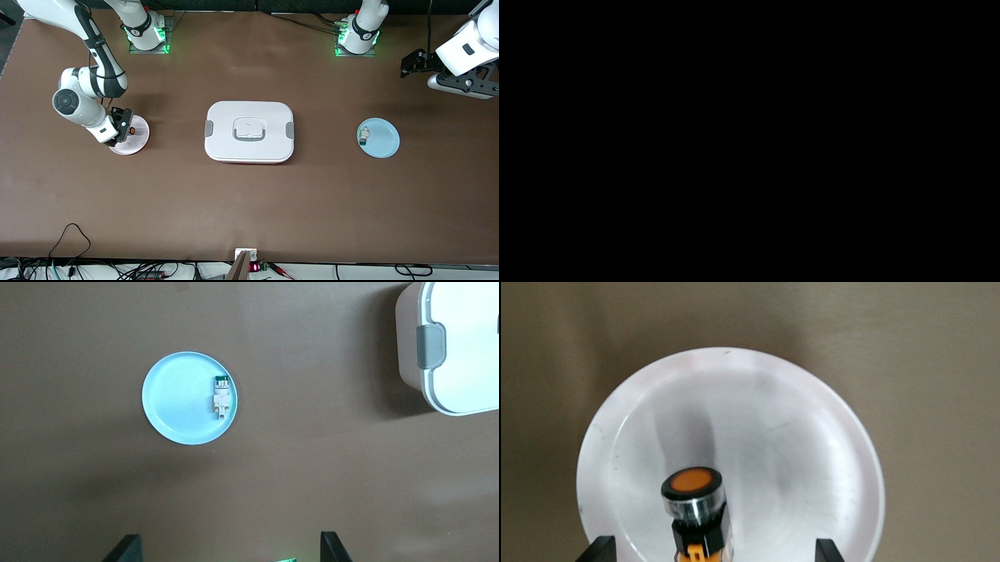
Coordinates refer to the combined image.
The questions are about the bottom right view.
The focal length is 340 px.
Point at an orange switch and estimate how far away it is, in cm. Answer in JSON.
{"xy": [697, 528], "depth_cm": 19.2}
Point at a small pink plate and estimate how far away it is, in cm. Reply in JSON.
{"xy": [796, 461], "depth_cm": 21.2}
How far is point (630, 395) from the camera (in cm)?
20.3
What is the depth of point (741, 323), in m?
0.199
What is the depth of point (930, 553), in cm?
21.7
